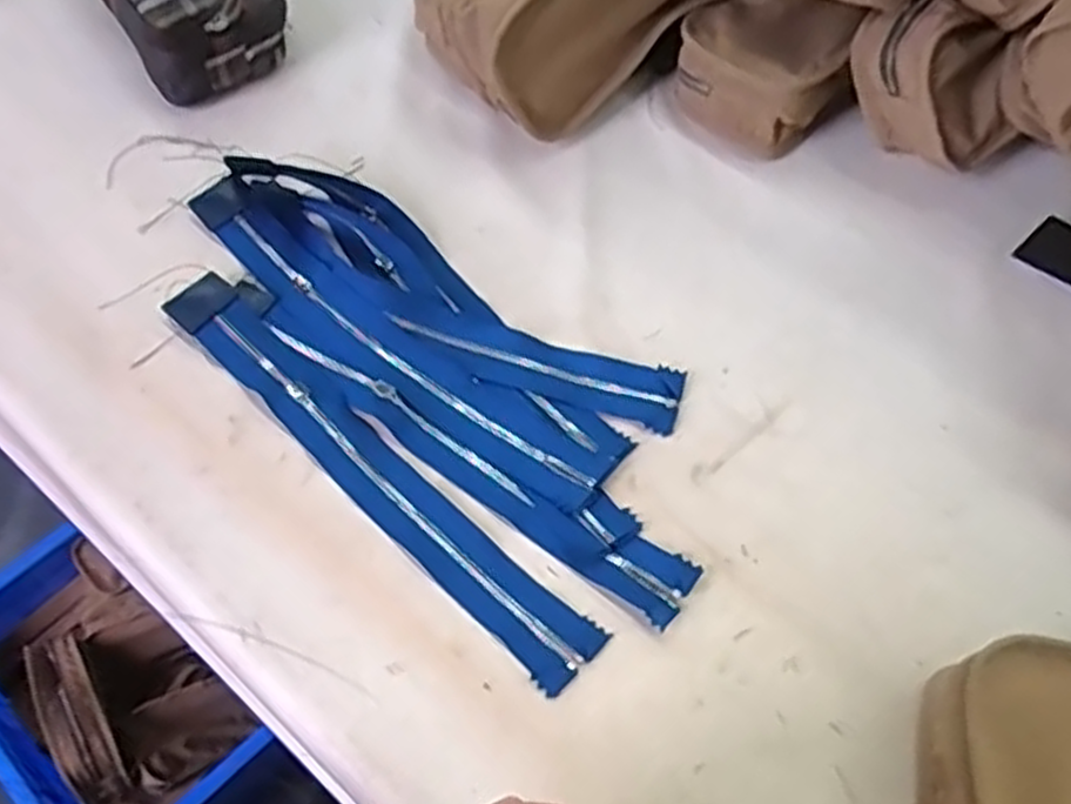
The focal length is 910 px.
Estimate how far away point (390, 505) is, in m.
0.446
